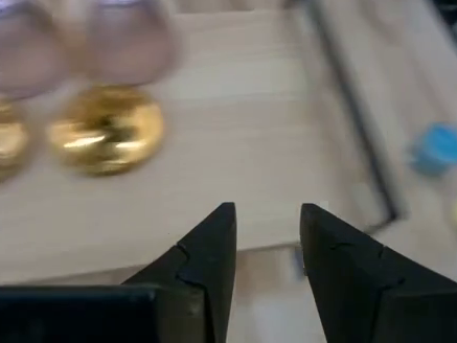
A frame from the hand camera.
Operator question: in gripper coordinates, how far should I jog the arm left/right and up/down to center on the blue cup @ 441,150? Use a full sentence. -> To line the gripper up with the blue cup @ 441,150 in its own frame, it should move 21.0 cm to the right and 6.2 cm down.
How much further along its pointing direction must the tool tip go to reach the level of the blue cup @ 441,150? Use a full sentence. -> Along the gripper's pointing direction, the blue cup @ 441,150 lies ahead of the fingertips by 25.3 cm.
